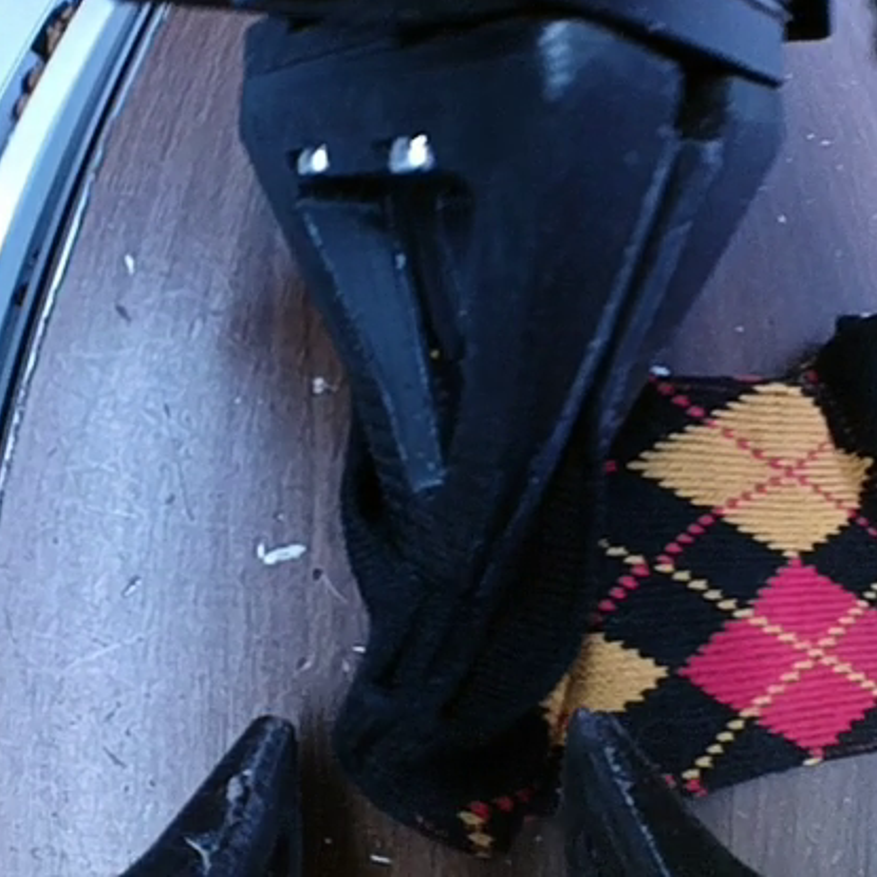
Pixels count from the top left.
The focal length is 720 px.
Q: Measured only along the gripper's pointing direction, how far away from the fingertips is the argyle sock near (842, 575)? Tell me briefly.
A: That'd be 34mm.
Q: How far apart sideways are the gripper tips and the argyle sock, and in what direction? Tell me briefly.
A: 83mm to the right, approximately.
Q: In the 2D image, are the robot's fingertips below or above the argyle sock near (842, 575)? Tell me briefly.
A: In the 2D image, the robot's fingertips are below the argyle sock near (842, 575).
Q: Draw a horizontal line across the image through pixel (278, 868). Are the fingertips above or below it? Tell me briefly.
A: In the image, the fingertips are above pixel (278, 868).
